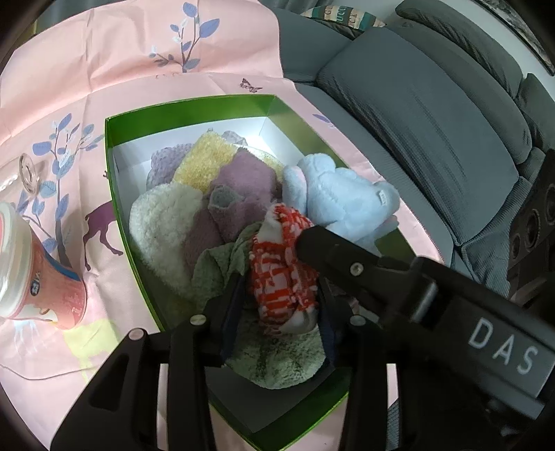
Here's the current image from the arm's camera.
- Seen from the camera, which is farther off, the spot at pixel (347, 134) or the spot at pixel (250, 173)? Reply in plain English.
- For the spot at pixel (347, 134) versus the spot at pixel (250, 173), the deeper object is the spot at pixel (347, 134).
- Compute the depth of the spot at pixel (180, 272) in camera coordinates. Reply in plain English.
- Judging by eye, the spot at pixel (180, 272) is 110 millimetres from the camera.
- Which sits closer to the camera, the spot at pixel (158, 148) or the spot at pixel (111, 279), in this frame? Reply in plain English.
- In the depth comparison of the spot at pixel (158, 148) and the spot at pixel (111, 279), the closer one is the spot at pixel (111, 279).
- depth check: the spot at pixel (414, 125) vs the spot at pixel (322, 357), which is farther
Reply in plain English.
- Looking at the spot at pixel (414, 125) and the spot at pixel (322, 357), the one further back is the spot at pixel (414, 125).
